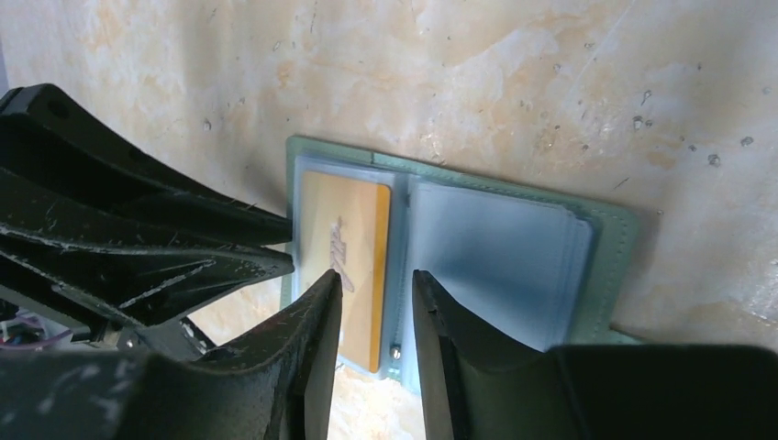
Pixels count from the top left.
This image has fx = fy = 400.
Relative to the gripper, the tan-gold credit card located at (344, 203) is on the left.
